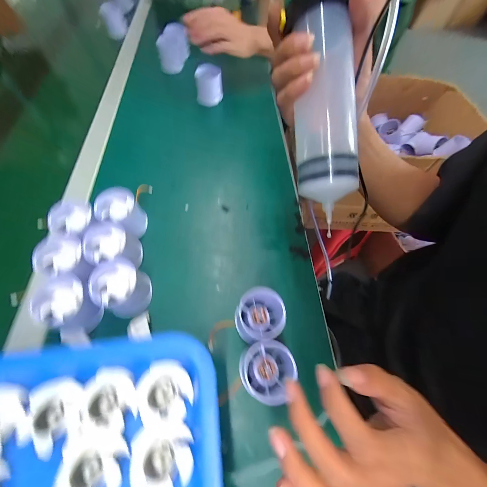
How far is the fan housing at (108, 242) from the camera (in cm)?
29.9
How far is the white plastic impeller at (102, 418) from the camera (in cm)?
18.1
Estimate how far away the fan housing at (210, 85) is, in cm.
48.6
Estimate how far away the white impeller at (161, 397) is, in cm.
18.5
